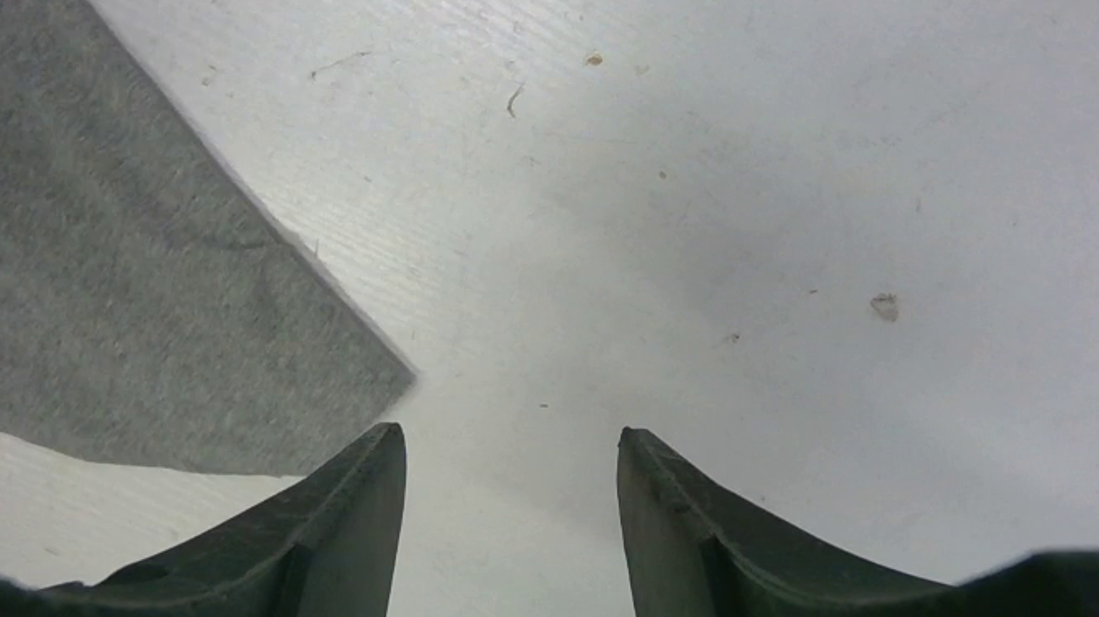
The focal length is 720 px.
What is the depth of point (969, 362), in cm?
25.7
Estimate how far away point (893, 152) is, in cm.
23.3
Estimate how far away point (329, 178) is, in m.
0.246
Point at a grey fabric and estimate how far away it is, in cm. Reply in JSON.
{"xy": [78, 304], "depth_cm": 26.6}
